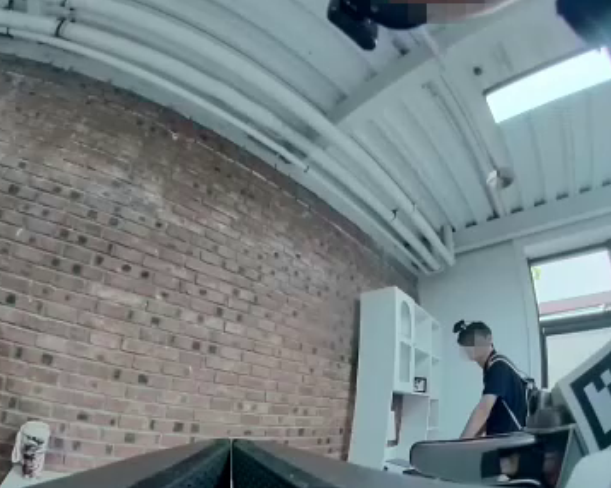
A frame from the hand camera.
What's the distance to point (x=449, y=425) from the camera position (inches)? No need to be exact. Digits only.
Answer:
74
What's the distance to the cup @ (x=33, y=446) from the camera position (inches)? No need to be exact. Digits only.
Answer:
12
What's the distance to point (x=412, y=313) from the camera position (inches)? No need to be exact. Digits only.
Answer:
70
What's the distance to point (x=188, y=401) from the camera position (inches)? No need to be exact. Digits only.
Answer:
31
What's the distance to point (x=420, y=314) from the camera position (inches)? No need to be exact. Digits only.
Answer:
76
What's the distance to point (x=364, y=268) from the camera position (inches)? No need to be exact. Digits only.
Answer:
82
